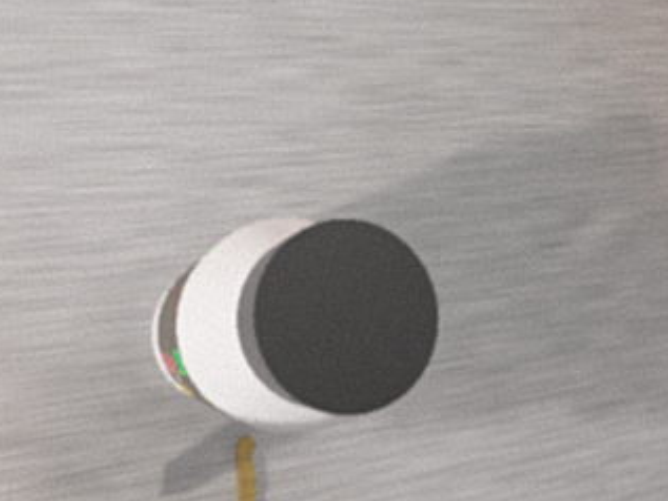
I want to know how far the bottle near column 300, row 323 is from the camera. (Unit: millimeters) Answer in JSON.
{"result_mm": 100}
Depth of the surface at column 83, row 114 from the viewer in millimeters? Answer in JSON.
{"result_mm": 196}
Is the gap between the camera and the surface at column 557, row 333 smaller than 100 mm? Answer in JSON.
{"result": false}
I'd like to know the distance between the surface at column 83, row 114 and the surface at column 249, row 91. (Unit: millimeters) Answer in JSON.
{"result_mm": 50}
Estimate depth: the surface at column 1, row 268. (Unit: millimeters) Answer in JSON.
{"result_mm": 183}
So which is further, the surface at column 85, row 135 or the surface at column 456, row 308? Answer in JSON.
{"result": "surface at column 456, row 308"}
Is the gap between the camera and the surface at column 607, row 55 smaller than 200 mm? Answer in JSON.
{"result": false}
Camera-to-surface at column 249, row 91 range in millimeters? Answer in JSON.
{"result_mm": 214}
